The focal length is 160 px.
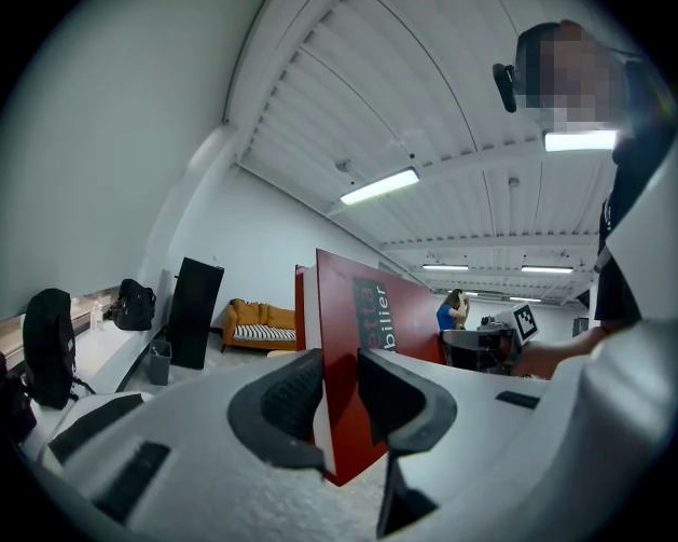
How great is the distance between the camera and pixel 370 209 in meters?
2.954

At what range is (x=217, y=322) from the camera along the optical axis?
208.6cm

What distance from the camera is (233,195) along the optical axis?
2.195 metres

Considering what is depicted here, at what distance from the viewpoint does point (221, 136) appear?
1.229m

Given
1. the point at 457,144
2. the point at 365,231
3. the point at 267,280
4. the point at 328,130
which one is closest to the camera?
the point at 457,144

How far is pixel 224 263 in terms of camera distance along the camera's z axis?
217.9cm

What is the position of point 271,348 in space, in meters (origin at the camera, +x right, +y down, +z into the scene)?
(-0.935, 1.074, 2.032)

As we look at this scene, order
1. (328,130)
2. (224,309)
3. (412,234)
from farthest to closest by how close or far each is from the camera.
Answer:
(412,234) → (224,309) → (328,130)

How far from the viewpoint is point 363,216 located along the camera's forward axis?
10.682 feet

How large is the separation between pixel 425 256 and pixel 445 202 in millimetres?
2388

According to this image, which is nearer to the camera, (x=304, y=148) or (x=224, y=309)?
(x=304, y=148)

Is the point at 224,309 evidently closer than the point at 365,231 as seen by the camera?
Yes

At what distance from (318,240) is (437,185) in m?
2.291

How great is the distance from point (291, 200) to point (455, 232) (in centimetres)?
318.5

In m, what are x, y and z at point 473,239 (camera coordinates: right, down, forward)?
(2.599, -0.599, 2.591)

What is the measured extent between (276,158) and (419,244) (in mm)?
3349

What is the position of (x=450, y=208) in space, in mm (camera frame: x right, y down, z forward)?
(1743, -981, 2175)

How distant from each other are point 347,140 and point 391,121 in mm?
581

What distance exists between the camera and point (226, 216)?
7.091 ft

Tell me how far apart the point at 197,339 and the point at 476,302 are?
21.557 ft

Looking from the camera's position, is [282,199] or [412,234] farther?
[412,234]

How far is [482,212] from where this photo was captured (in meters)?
1.939

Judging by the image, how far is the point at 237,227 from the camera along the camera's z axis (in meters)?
2.280
